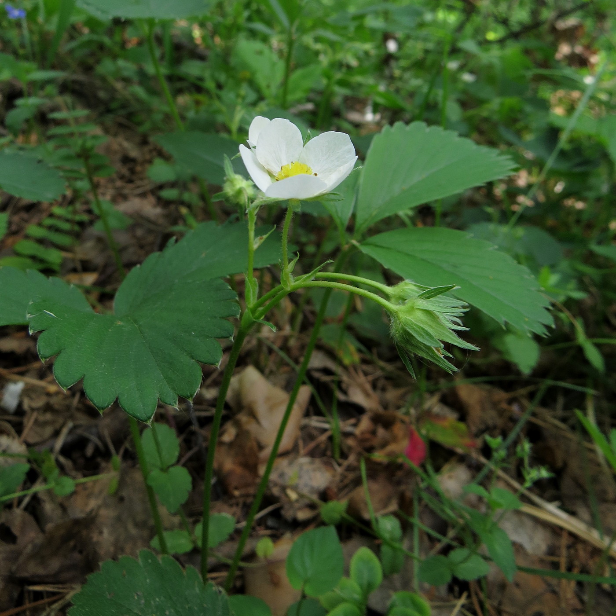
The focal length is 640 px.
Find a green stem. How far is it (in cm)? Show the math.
Pixel: (281, 426)
Endpoints: (227, 591), (343, 251)
Apparent span = √((343 − 227)² + (591 − 251)²) = 359 px
Real span ≈ 7.6 cm
Distance = focal length × real span ÷ apparent span = 640 × 7.6 ÷ 359 = 13.5 cm
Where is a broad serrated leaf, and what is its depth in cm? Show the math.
Pixel: (464, 272)
Endpoints: (374, 236), (551, 318)
Apparent span = √((551 − 374)² + (318 − 236)²) = 195 px
Real span ≈ 4.0 cm
Distance = focal length × real span ÷ apparent span = 640 × 4.0 ÷ 195 = 13.1 cm
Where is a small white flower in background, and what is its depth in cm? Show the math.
Pixel: (295, 160)
Endpoints: (240, 152), (352, 169)
Apparent span = √((352 − 240)² + (169 − 152)²) = 113 px
Real span ≈ 1.9 cm
Distance = focal length × real span ÷ apparent span = 640 × 1.9 ÷ 113 = 10.8 cm
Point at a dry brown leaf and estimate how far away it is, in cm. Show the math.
Pixel: (265, 409)
Endpoints: (237, 374), (294, 443)
Apparent span = √((294 − 237)² + (443 − 374)²) = 89 px
Real span ≈ 2.5 cm
Distance = focal length × real span ÷ apparent span = 640 × 2.5 ÷ 89 = 18.0 cm
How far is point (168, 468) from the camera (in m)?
0.140
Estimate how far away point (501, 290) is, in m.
0.130
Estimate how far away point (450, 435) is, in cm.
18.3
